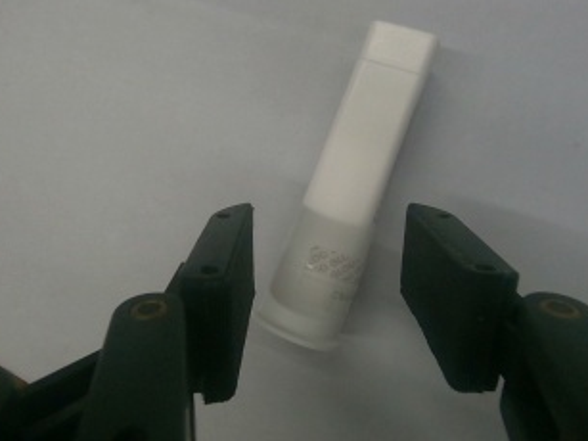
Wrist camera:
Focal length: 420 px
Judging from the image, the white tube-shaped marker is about nine centimetres long.
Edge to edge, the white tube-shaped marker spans two centimetres.
